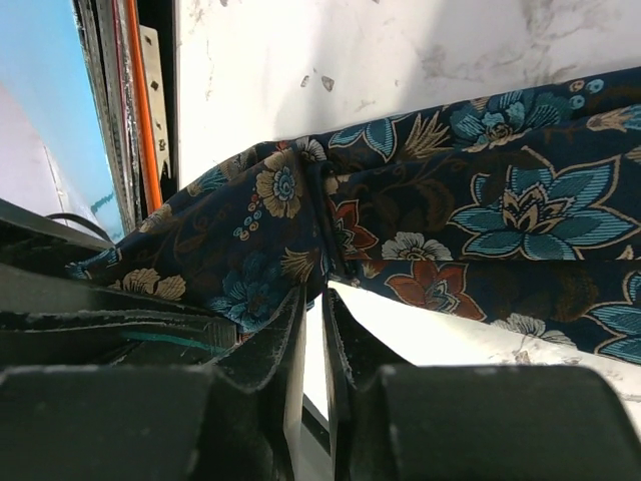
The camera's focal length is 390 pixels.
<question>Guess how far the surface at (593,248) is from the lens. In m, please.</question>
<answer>0.088 m.</answer>
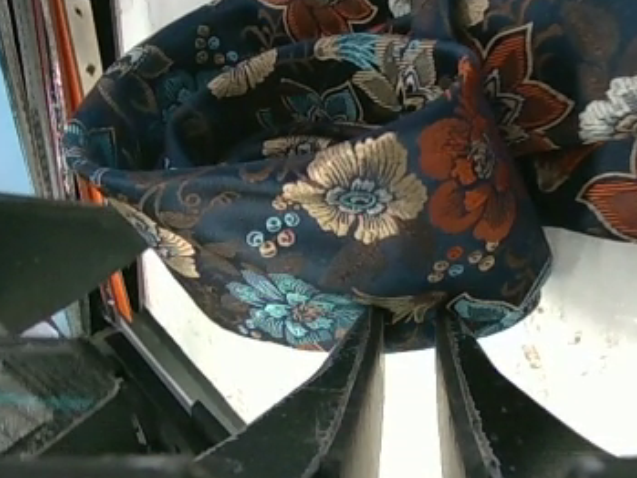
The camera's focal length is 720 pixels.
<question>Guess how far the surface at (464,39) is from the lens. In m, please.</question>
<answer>0.134 m.</answer>
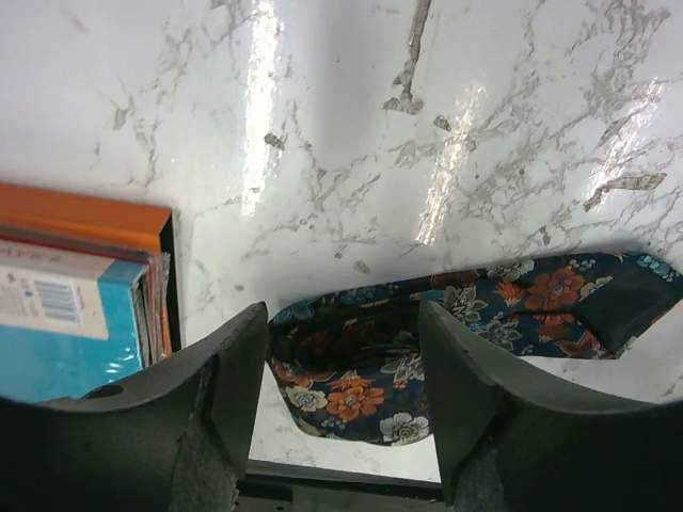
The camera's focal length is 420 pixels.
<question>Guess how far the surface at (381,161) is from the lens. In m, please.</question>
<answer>0.205 m.</answer>
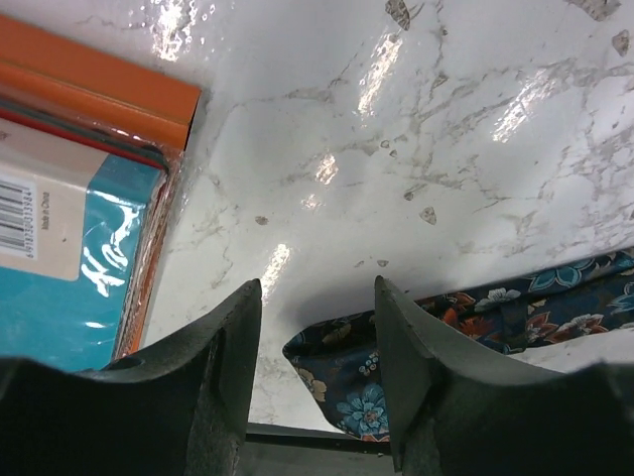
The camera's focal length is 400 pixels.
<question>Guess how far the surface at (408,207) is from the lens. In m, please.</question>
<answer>0.173 m.</answer>
